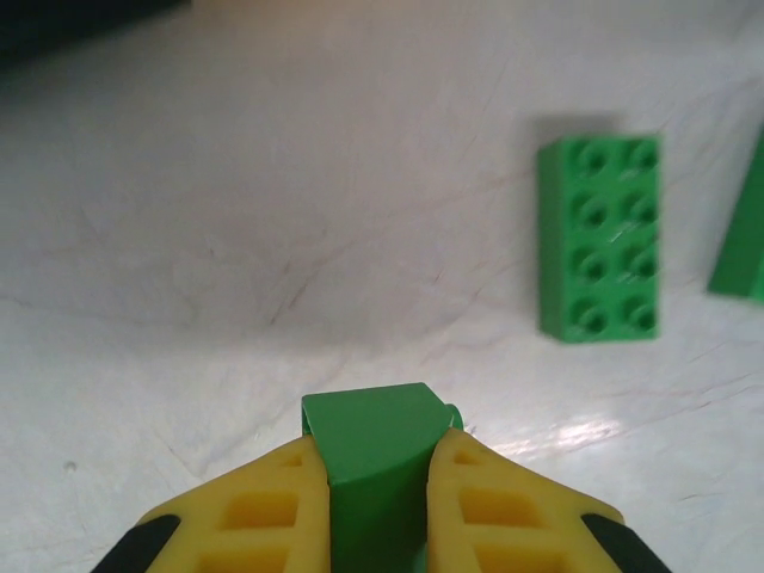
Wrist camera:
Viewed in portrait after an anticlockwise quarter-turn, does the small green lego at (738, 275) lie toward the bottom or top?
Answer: top
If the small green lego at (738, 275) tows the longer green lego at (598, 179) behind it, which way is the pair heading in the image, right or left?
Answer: right
